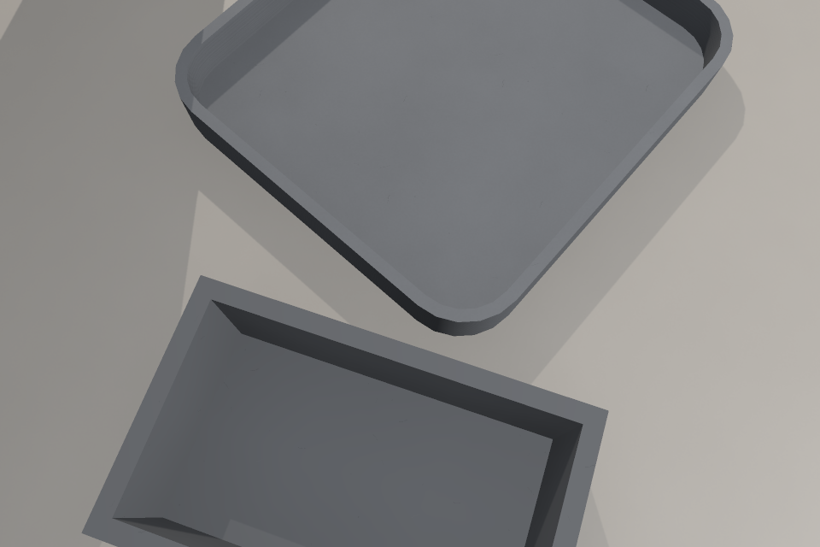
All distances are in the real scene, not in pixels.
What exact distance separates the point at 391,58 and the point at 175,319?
149 mm

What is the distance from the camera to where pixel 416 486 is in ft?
0.84

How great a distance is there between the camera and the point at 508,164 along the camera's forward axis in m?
0.30

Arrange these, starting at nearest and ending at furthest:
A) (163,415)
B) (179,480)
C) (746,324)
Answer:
(163,415)
(179,480)
(746,324)

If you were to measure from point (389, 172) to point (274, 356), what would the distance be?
0.09 m

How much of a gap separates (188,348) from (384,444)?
8.2 centimetres

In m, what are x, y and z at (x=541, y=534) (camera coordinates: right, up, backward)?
(0.043, -0.085, -0.227)

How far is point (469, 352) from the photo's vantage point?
27.7 centimetres

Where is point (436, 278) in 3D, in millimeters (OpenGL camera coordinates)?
(11, -2, -283)

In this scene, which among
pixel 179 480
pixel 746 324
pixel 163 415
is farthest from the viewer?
pixel 746 324

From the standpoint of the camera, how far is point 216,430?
0.26 meters

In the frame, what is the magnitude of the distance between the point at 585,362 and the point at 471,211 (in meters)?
0.08

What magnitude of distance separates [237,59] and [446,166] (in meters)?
0.11

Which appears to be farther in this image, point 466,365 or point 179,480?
point 179,480

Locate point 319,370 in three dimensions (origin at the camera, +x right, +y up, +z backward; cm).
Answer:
(-3.5, -3.8, -27.1)

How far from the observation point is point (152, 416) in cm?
21.8

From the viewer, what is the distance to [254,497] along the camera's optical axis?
0.26 m

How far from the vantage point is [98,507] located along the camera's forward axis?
0.687 feet

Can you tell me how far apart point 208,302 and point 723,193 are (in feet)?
0.71

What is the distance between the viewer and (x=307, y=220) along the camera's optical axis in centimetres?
28.6

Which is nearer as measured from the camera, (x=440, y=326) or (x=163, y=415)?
(x=163, y=415)

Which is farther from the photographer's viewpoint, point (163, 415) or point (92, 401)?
point (92, 401)

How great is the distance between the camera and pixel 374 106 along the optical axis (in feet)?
1.01
